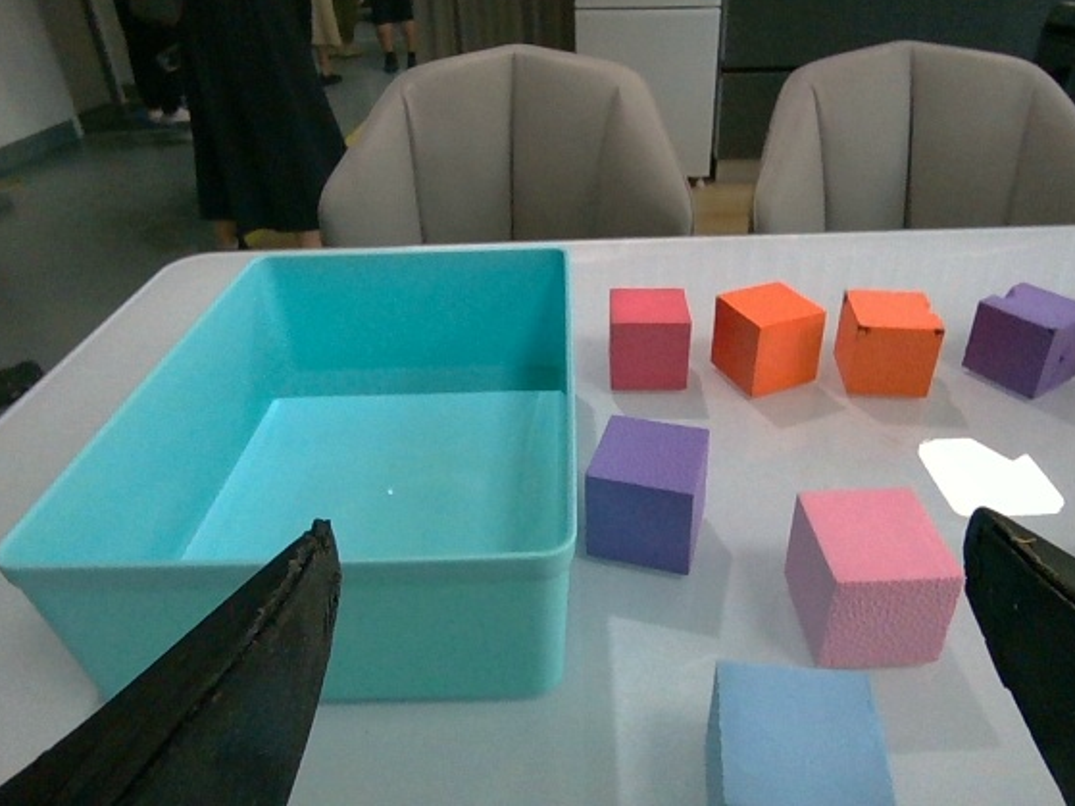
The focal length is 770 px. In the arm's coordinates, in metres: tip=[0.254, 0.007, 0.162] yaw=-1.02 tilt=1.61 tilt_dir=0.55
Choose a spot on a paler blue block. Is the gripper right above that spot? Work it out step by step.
Paler blue block: pixel (791, 733)
Where the gripper would land: below the picture
Error right in the picture ≈ 0.080 m
Error up in the picture ≈ 0.101 m
Picture right, in the arm's axes = (cos(yaw), sin(yaw)) = (cos(-1.02), sin(-1.02)) = (0.523, -0.852)
Picture up, in the arm's axes = (-sin(yaw), cos(yaw)) = (0.852, 0.523)
Move = error right × picture right + error up × picture up = 0.080 × (0.523, -0.852) + 0.101 × (0.852, 0.523) = (0.128, -0.015) m
Target = tip + move = (0.254, 0.007) + (0.128, -0.015) = (0.382, -0.008) m
Distance to move = √(0.128² + (-0.015)²) = 0.129 m
Lined up (within 0.02 m)? 0.129 ≥ 0.02, so no
